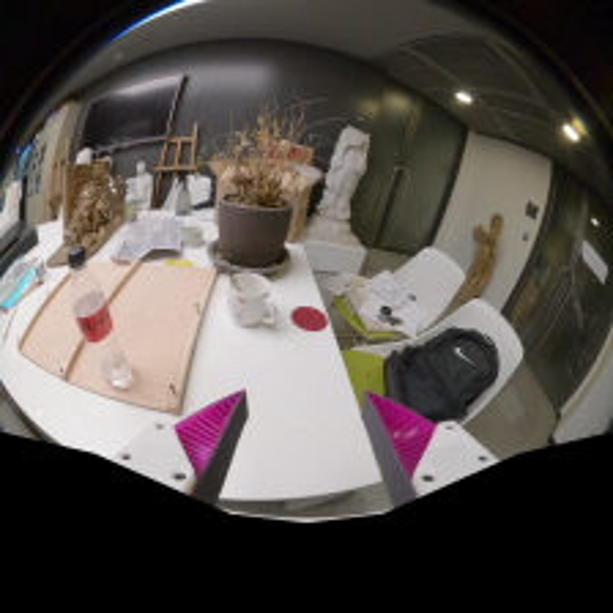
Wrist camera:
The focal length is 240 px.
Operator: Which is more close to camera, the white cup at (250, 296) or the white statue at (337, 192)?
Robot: the white cup
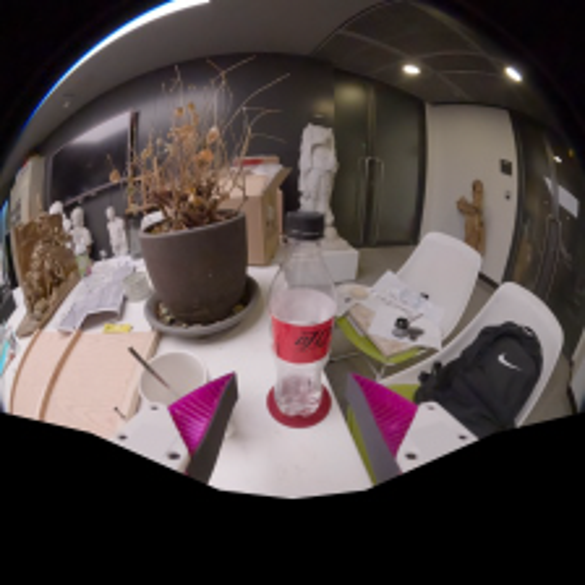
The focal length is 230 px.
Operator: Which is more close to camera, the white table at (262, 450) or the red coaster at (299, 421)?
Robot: the white table
